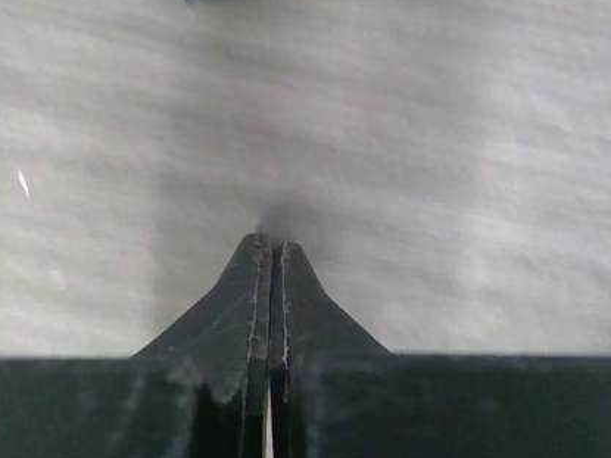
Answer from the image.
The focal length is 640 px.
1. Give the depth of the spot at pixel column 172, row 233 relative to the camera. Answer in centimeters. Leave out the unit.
15.1
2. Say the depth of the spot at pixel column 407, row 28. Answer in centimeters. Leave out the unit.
14.0
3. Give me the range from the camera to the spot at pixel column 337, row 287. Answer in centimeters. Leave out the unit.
15.6
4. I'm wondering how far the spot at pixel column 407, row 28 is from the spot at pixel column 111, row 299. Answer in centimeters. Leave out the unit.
9.5
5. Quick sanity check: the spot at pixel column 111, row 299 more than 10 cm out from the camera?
Yes.
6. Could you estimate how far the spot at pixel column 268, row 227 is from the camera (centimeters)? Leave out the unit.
15.1
